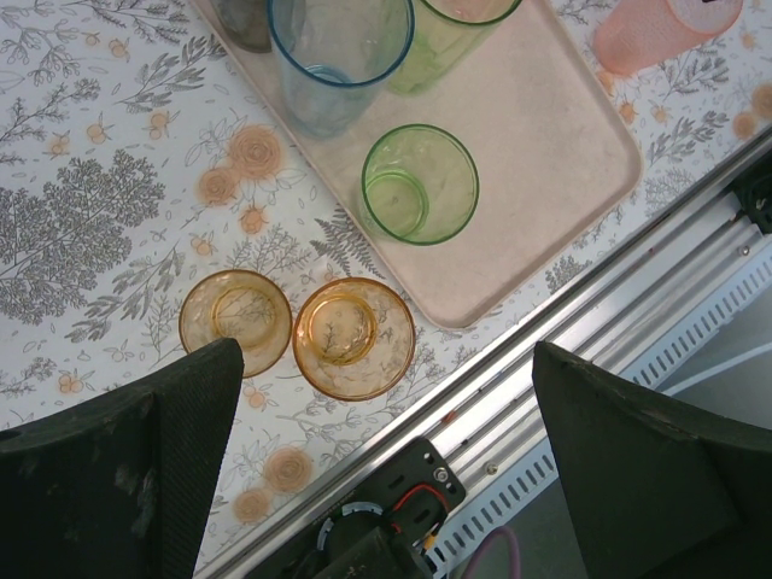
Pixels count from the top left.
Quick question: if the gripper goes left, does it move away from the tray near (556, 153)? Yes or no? yes
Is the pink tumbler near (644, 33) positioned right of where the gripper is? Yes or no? yes
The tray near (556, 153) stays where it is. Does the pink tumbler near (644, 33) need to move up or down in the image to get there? down
